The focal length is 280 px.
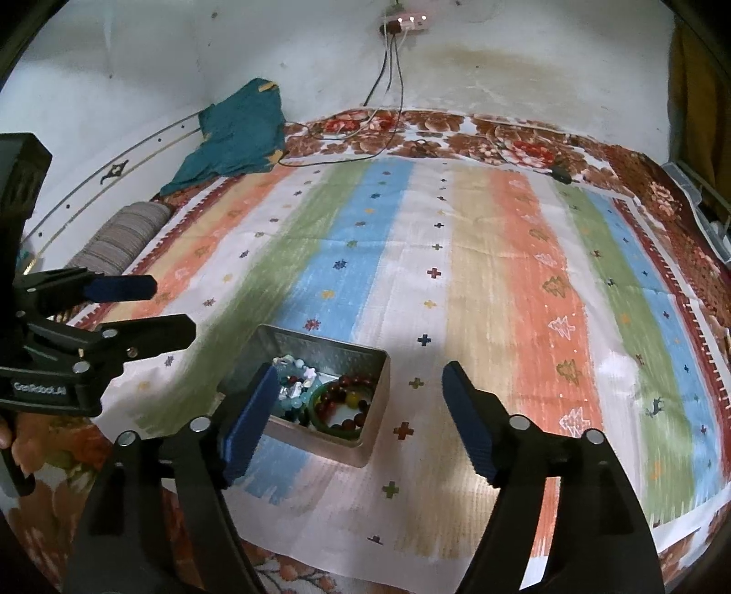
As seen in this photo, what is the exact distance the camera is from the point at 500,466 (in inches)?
2.48

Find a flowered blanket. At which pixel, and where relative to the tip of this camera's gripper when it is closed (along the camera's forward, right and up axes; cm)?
[457,128], offset (65.8, 31.0, 61.2)

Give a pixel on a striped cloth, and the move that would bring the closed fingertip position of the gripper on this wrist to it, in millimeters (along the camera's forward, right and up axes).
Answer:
(457, 283), offset (245, 126, 57)

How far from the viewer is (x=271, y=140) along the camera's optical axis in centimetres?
84.9

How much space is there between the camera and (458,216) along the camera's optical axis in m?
0.490

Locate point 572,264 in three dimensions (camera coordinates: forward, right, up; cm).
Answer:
(37.9, 35.1, 5.8)

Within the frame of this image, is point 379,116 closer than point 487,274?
No

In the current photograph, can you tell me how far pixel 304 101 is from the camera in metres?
0.936

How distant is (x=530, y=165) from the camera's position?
0.655 m

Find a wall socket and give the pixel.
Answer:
(405, 23)

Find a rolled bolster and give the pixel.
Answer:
(123, 233)

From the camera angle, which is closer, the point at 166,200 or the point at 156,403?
the point at 156,403

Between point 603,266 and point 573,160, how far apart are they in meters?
0.503

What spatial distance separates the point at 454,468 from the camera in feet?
0.693

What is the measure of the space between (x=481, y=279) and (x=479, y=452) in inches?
13.10

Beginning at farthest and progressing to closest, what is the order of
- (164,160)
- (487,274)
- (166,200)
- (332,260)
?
(164,160) → (166,200) → (332,260) → (487,274)

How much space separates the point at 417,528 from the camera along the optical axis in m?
0.174

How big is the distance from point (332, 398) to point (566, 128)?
115.5 centimetres

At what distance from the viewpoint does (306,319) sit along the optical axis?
14.32 inches

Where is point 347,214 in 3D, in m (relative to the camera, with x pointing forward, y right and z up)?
(0.533, -0.033, 0.164)

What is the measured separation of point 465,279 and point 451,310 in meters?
0.060
